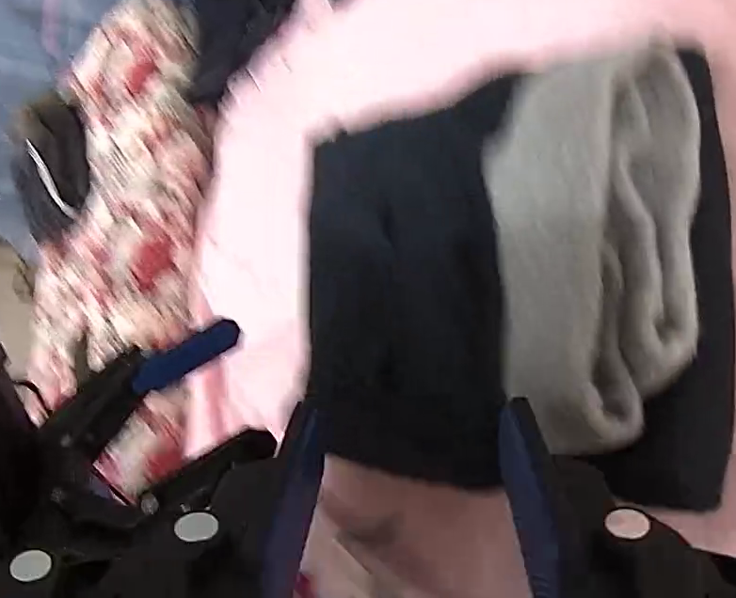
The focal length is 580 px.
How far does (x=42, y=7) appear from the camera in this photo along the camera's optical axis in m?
0.788

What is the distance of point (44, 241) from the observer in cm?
87.3

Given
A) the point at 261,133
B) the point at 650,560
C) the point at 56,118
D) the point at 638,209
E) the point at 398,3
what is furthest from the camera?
the point at 56,118

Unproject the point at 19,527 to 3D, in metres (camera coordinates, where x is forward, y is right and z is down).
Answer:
(0.146, -0.109, 0.071)

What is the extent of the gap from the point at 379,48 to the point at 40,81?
909 mm

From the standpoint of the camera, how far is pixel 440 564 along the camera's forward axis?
0.226 meters

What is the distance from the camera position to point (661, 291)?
0.147 meters

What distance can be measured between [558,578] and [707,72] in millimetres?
171

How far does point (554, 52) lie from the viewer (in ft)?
0.800

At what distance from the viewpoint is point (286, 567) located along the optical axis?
85mm

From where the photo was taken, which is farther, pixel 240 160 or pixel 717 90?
pixel 240 160

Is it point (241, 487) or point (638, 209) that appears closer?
point (241, 487)

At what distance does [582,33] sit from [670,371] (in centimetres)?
16.6

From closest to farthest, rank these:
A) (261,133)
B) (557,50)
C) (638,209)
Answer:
(638,209), (557,50), (261,133)

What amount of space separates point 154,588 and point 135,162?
692mm

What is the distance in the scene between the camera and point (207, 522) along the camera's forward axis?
0.080 m

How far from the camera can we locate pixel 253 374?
0.455m

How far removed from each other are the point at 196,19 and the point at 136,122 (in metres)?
0.187

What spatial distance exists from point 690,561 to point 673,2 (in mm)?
213

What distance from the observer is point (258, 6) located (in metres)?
0.593

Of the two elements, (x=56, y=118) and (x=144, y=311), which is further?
(x=56, y=118)

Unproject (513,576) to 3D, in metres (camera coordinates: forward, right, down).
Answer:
(0.194, 0.052, 0.104)

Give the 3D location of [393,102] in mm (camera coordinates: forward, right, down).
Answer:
(374, 16, -132)
